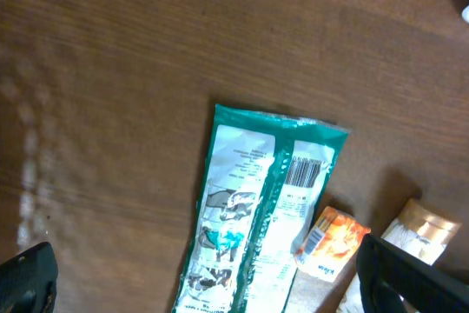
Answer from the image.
Operator: Is the orange packet located at <335, 235>'s pixel x-coordinate less than half the image width?
Robot: No
Operator: For the barcode located at <305, 169> to switch to the other side of the gripper, must it move left or right in the camera's view?
Robot: Left
Operator: Which of the gripper's sides, left or right, faces the barcode located at <305, 169> from the wrist camera's view?
Robot: Right
Operator: Which direction, right or left, do you sweep the orange packet located at <335, 235> to get it closer to the gripper, as the camera sees it?
Robot: Left
